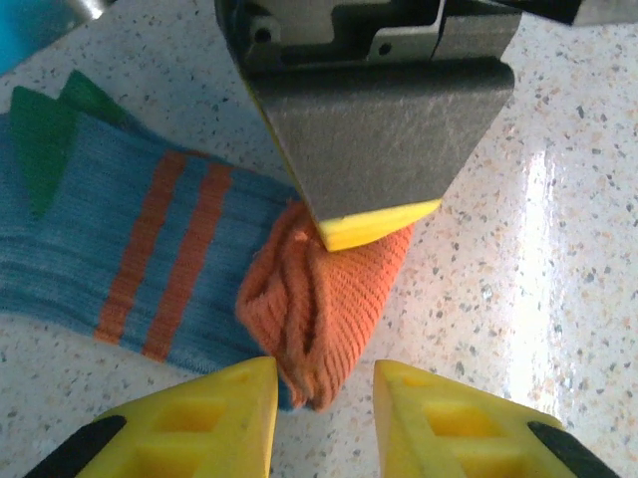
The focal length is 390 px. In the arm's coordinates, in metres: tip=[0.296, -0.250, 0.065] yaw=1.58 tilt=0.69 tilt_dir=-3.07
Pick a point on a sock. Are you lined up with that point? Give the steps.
Sock: pixel (311, 303)
Spot straight below the gripper: (328, 369)
Gap right in the picture ≈ -0.005 m
Gap up in the picture ≈ 0.020 m
Picture right, in the arm's axes = (cos(yaw), sin(yaw)) = (cos(1.58), sin(1.58)) = (-0.009, 1.000)
Picture up, in the arm's axes = (-sin(yaw), cos(yaw)) = (-1.000, -0.009)
Move = gap right · picture right + gap up · picture up = -0.005 · (-0.009, 1.000) + 0.020 · (-1.000, -0.009) = (-0.020, -0.005) m
Target = tip + move = (0.296, -0.250) + (-0.020, -0.005) = (0.276, -0.255) m
Distance to move = √((-0.020)² + (-0.005)²) = 0.021 m
Lined up (within 0.02 m)? 0.021 ≥ 0.02, so no
